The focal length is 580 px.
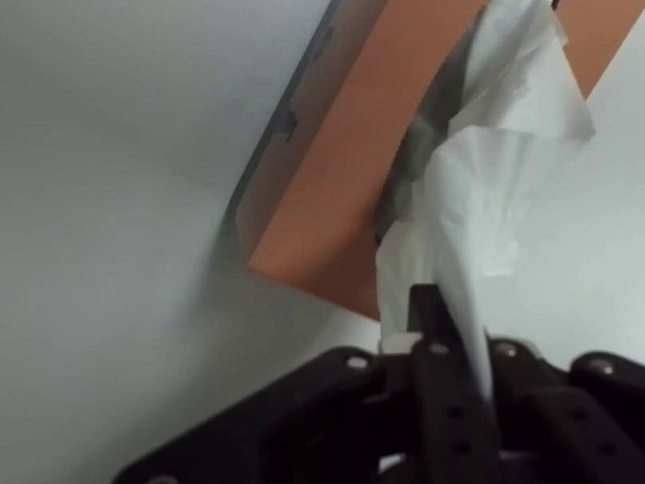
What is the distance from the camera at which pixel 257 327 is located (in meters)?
0.437

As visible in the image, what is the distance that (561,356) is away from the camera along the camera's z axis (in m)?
0.508

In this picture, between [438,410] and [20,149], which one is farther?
[20,149]

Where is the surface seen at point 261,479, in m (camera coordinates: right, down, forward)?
(-0.010, 0.038, 0.092)

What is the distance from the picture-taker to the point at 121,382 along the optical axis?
1.412 ft

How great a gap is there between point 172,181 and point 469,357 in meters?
0.299

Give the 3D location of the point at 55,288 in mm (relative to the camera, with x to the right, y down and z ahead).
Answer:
(-179, 31, 397)

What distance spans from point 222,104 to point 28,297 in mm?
183

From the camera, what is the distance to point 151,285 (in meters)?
0.409

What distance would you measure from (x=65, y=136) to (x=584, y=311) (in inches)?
16.64

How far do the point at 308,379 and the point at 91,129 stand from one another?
1.001 feet

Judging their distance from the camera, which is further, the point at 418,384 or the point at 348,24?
the point at 348,24

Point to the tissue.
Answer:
[483, 202]

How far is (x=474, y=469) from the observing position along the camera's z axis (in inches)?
3.21

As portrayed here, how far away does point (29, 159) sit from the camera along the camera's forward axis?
1.198 ft

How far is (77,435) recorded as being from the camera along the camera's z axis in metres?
0.439

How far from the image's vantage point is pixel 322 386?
11.1 centimetres

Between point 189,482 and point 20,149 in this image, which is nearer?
point 189,482
